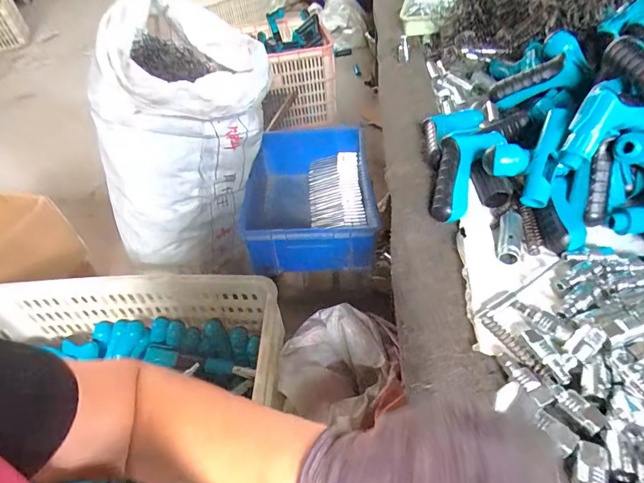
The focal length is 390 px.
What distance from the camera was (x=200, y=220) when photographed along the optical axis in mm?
930

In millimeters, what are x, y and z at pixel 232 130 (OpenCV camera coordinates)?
(-186, -231, 819)

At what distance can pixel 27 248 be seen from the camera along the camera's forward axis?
1166mm

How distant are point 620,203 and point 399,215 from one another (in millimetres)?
262

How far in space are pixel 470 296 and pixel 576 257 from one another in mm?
133

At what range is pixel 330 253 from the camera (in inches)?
34.17

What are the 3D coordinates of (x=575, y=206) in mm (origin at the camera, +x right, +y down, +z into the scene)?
(311, -43, 480)

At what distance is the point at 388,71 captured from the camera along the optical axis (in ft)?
2.638

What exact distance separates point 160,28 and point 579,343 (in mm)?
1055

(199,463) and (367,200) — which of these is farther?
(367,200)

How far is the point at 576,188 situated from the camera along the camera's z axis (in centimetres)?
47.9

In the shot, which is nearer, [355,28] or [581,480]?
[581,480]

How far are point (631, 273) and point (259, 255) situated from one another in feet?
2.121

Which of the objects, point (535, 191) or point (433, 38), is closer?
point (535, 191)

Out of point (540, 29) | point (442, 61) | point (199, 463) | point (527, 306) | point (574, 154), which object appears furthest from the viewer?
point (442, 61)

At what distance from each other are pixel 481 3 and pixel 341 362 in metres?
0.775

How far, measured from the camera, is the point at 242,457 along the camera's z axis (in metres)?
0.268

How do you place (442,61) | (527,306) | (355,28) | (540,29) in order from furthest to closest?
1. (355,28)
2. (442,61)
3. (540,29)
4. (527,306)

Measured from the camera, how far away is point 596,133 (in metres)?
0.431

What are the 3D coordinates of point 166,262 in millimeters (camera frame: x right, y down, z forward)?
(-402, 55, 1011)

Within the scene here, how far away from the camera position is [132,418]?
283mm

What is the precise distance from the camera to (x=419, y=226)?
1.643ft

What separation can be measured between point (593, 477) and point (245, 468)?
0.250 meters
